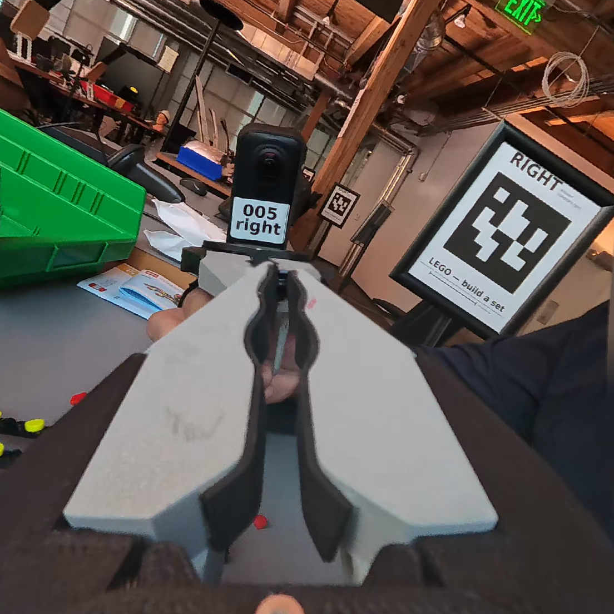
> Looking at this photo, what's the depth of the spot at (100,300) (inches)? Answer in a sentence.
Along the camera's viewing axis, the spot at (100,300) is 16.4 in out.
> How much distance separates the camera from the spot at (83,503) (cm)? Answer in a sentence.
Looking through the camera, the spot at (83,503) is about 6.5 cm away.
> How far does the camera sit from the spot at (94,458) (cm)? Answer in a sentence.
The spot at (94,458) sits 7.1 cm from the camera.
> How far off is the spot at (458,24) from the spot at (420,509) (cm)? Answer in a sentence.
The spot at (420,509) and the spot at (458,24) are 566.8 cm apart.
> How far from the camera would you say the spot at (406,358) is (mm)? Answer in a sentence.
From the lens, the spot at (406,358) is about 96 mm away.
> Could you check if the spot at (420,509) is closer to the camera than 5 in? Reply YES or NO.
YES
